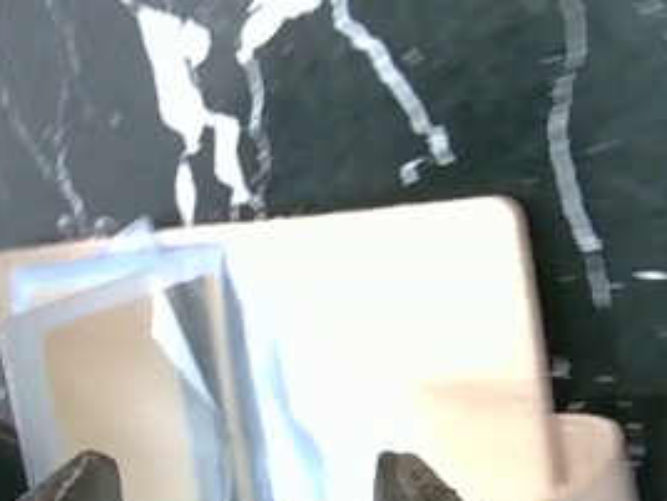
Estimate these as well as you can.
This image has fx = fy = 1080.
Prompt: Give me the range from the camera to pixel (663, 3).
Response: Pixel (663, 3) appears at a camera distance of 176 mm.

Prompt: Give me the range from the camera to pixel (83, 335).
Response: Pixel (83, 335) appears at a camera distance of 196 mm.

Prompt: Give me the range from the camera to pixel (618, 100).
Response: Pixel (618, 100) appears at a camera distance of 183 mm.

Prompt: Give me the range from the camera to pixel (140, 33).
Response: Pixel (140, 33) appears at a camera distance of 241 mm.

